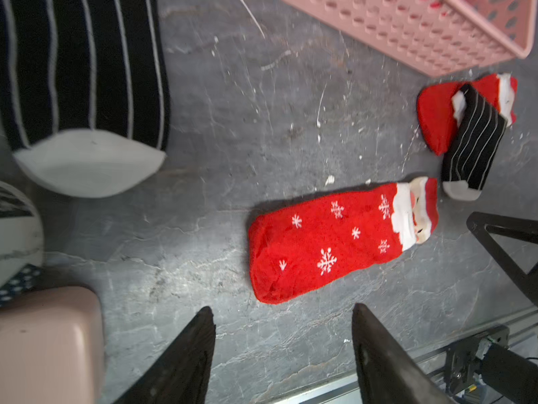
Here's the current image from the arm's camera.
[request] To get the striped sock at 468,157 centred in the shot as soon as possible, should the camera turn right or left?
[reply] Right.
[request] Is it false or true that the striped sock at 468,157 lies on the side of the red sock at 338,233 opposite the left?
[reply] True.
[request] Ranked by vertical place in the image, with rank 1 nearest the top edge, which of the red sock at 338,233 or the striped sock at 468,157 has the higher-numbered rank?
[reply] The red sock.
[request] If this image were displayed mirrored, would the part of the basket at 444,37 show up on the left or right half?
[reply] Left.
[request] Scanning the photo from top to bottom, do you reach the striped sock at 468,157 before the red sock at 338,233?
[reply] Yes.
